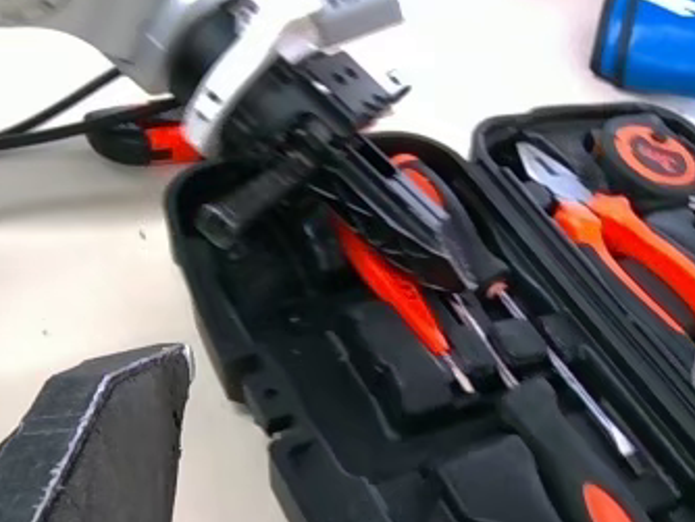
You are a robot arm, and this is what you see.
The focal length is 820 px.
Does the open case @ [279, 456] lie beyond 40 centimeters of the camera? Write 1 for yes and 0 for no. Answer: 0
Compute the norm of the vector from point [173, 385] to the open case @ [279, 456]. Answer: 14.7 centimeters.
Which is closer to the camera if you compare point [342, 90] and point [173, 385]? Answer: Point [173, 385].
From where this photo was taken, how far away is point [413, 200]? Answer: 30.0 centimeters.
